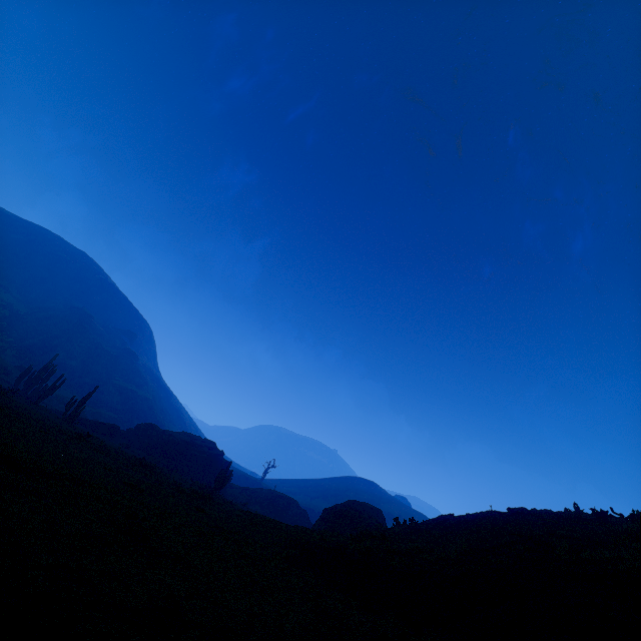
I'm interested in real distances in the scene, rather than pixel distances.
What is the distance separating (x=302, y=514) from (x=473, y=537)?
43.1 meters

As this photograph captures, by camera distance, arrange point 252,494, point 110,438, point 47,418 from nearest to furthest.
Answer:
point 47,418
point 110,438
point 252,494

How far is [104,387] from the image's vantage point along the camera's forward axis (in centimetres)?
6788

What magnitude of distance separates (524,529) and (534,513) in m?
2.45

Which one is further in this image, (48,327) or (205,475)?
(48,327)

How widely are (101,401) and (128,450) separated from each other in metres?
39.6

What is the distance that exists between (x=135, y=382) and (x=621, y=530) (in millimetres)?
89347

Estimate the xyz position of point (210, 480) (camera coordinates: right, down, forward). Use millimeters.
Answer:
(-13313, 19392, 38906)

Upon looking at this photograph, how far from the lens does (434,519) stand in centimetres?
1416

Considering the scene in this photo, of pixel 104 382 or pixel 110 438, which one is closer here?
pixel 110 438

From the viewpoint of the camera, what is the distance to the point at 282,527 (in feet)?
41.3

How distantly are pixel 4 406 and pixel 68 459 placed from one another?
10.4 metres

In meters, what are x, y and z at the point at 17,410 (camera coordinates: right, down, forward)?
(-16.71, 4.94, 17.67)

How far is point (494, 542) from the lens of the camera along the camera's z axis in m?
10.4

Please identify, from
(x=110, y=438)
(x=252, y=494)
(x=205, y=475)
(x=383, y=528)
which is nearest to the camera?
(x=383, y=528)

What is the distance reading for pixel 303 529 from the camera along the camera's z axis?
13641 mm

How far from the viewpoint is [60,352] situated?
67062 mm

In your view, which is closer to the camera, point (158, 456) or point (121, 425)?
point (158, 456)

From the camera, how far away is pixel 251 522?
12992mm

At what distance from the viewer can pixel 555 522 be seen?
37.2 ft

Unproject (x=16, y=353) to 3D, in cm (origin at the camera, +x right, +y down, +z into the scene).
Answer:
(-5637, 604, 5944)

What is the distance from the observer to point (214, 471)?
39.4 m

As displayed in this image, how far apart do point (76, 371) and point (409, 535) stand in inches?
3005
